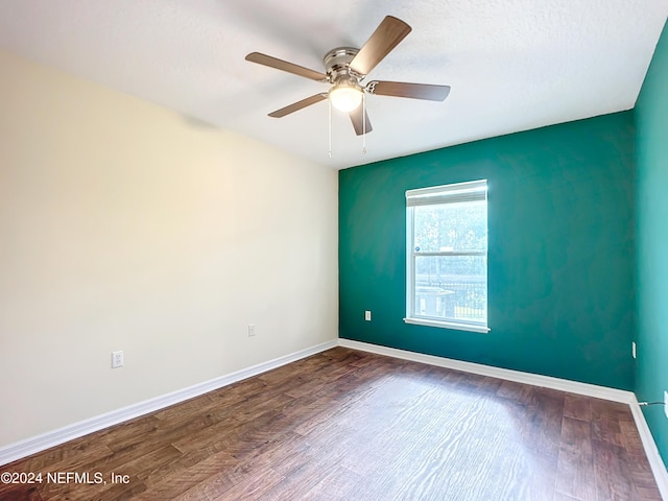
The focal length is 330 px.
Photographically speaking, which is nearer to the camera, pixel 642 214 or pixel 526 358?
pixel 642 214

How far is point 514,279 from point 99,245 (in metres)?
3.53

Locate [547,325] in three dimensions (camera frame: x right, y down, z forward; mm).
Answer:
(1961, 686, 3055)

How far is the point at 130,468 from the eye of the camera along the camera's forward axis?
190cm

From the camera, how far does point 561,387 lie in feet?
9.72

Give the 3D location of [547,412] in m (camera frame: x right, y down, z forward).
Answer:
(1.63, 1.24, 2.54)

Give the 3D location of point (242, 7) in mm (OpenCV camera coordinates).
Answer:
(-450, -1195, 1638)

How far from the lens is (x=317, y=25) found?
5.75 ft

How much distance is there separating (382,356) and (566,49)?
3285mm

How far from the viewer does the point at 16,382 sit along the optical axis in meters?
2.01

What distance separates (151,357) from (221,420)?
76 cm

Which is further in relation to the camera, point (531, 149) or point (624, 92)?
point (531, 149)

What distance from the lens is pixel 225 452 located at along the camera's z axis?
2.05 m

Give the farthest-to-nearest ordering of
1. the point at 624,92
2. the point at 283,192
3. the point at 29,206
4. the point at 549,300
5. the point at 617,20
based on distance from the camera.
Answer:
the point at 283,192 > the point at 549,300 > the point at 624,92 > the point at 29,206 > the point at 617,20

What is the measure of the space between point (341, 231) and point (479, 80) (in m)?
2.57

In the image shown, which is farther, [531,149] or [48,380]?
[531,149]

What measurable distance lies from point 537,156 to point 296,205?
251 cm

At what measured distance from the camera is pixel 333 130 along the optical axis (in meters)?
3.17

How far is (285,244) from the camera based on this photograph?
379 cm

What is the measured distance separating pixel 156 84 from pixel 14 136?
899mm

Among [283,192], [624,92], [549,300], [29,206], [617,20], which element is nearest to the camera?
[617,20]

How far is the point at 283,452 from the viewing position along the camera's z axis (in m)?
2.05

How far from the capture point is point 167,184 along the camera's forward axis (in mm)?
2742
